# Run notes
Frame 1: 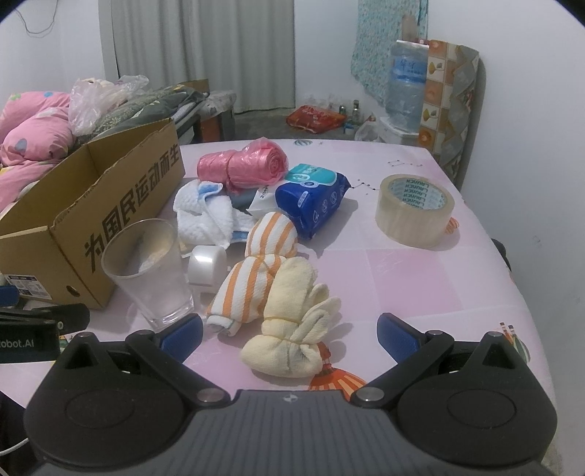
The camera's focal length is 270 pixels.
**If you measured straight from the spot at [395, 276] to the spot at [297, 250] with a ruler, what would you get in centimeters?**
About 10.8 cm

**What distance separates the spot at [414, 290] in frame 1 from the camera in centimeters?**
About 26.0 cm

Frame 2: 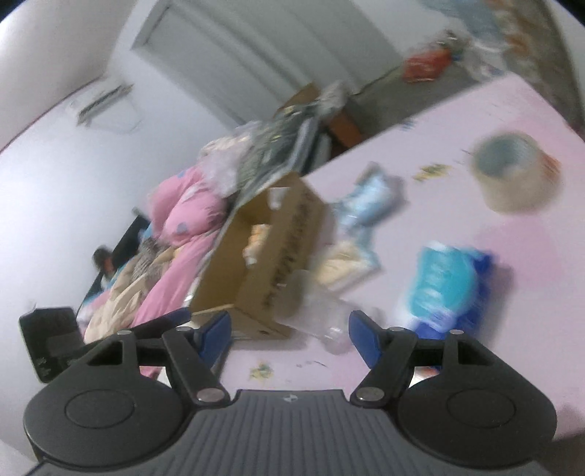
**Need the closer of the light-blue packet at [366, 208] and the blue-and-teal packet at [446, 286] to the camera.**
The blue-and-teal packet

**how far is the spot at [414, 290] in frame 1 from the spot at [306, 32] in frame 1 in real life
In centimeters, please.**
About 263.1 cm

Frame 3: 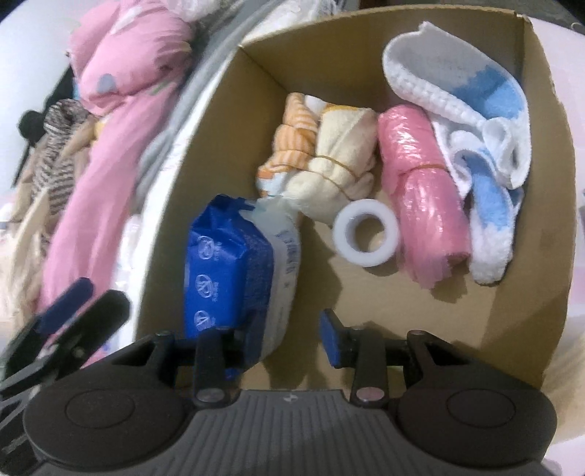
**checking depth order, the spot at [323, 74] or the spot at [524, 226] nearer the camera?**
The spot at [524, 226]

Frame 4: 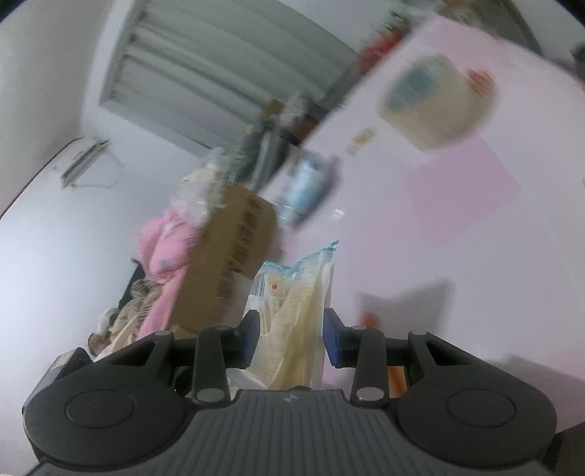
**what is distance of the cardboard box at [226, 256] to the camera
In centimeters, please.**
About 43.1 cm

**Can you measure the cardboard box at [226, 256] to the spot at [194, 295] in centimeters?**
About 8.8 cm

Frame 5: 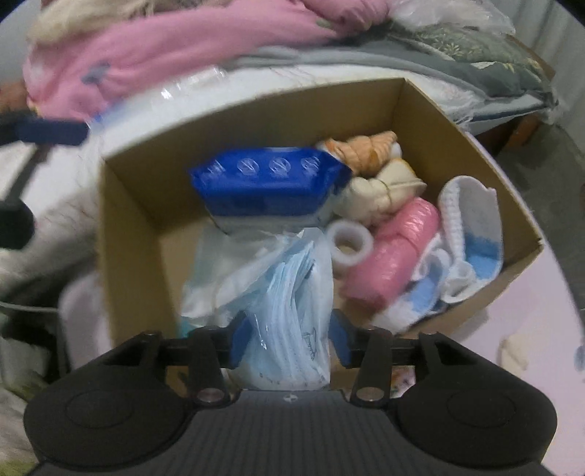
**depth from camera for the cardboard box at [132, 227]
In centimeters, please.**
About 20.3 cm

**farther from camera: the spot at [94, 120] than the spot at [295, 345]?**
Yes

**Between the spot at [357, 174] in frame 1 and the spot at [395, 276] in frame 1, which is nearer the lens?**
The spot at [395, 276] in frame 1

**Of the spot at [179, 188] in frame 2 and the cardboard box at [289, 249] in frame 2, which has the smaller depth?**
The cardboard box at [289, 249] in frame 2

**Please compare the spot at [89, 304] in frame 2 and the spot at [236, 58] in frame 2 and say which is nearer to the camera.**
The spot at [89, 304] in frame 2

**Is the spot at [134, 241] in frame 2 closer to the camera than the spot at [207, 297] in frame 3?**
No

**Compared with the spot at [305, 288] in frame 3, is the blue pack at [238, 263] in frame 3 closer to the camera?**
Yes

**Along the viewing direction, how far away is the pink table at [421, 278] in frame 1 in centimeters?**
About 27.1 cm

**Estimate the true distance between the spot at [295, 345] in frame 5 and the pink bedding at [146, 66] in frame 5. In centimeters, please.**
About 37.5 cm

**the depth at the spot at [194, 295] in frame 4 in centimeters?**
About 37.1 cm

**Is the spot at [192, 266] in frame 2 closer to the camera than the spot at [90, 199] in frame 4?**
Yes

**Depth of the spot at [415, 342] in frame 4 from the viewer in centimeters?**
About 8.0 cm

